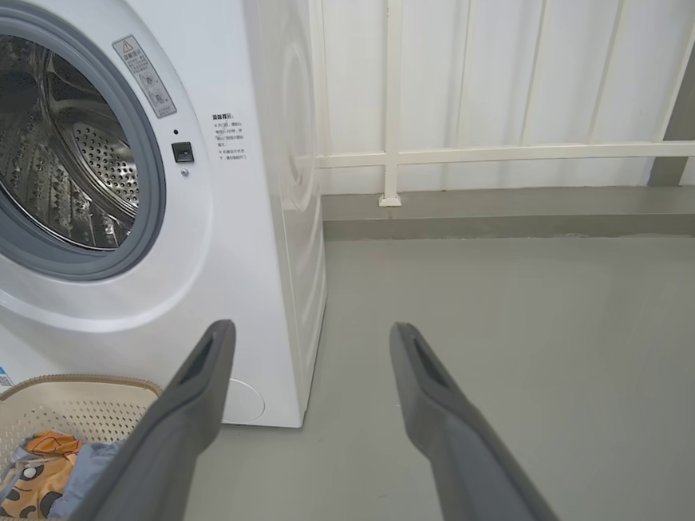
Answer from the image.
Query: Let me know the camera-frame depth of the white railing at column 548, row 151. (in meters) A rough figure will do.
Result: Roughly 1.25 meters.
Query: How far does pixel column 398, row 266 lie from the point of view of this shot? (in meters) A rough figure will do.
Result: The camera is 1.12 meters from pixel column 398, row 266.
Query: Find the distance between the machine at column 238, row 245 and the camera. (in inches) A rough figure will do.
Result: I'd estimate 18 inches.
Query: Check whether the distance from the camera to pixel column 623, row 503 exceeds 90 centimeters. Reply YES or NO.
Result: NO.
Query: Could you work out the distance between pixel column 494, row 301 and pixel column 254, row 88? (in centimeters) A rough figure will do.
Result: Close to 76 centimeters.
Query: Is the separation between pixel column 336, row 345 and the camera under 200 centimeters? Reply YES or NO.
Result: YES.
